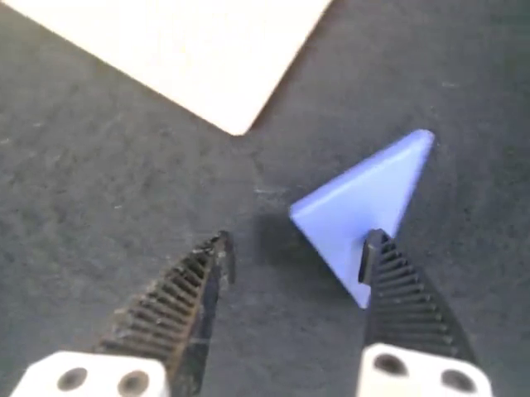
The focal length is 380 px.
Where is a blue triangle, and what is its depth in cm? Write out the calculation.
Location: (368, 198)
Edge pixels: (319, 188), (399, 221)
Size in the image = sqrt((399 - 319)^2 + (221 - 188)^2) = 87 px
True size: about 2.9 cm
Depth = focal length * true size / size in the image = 380 * 2.9 / 87 = 12.7 cm
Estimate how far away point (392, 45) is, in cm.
10.7
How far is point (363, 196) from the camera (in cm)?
12.1
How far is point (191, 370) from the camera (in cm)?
8.8
